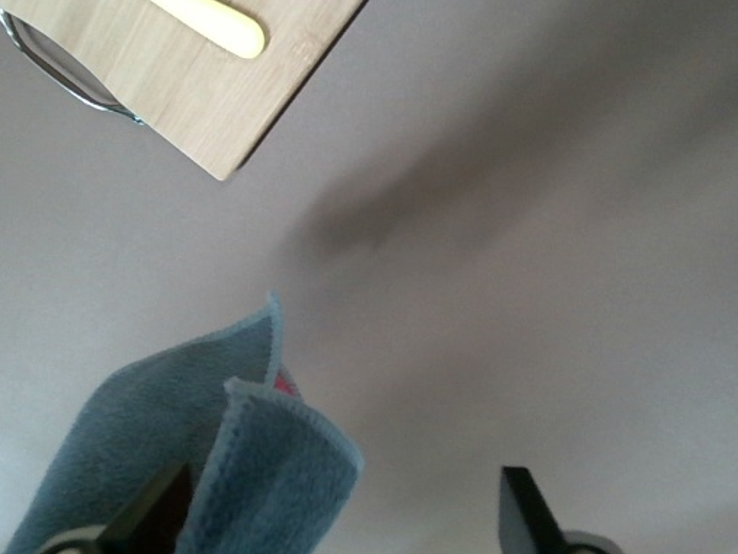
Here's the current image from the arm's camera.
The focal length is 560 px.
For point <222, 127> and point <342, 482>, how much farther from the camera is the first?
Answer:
About 18.3cm
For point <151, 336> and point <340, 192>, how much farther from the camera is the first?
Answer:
About 10.1cm
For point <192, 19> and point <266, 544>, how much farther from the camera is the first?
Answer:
About 16.4cm
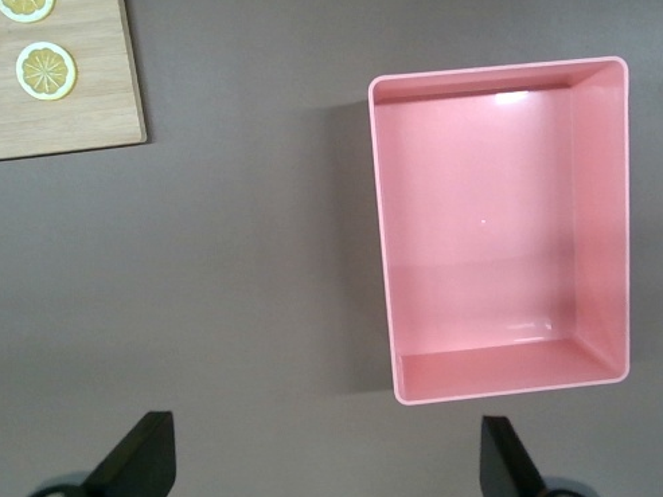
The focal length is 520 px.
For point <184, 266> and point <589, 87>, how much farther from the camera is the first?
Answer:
About 8.4cm
